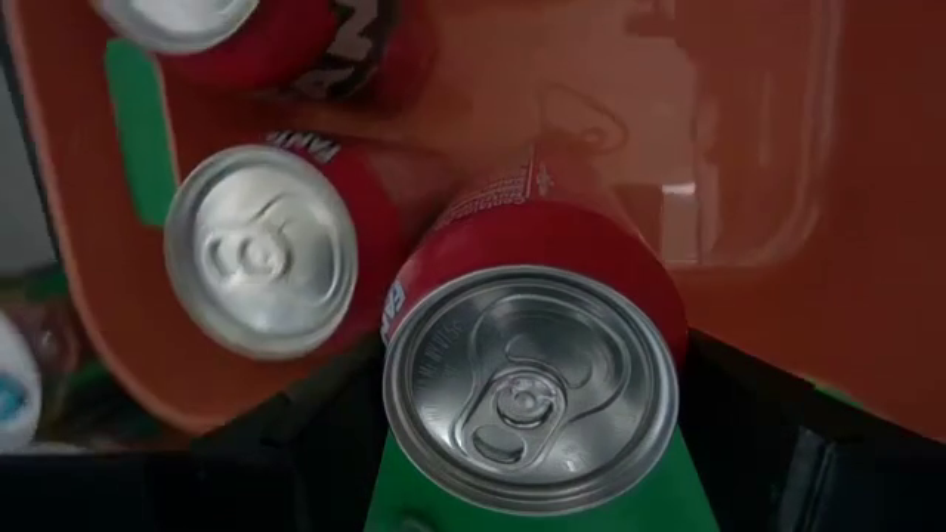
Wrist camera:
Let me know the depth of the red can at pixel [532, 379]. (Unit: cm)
About 8.1 cm.
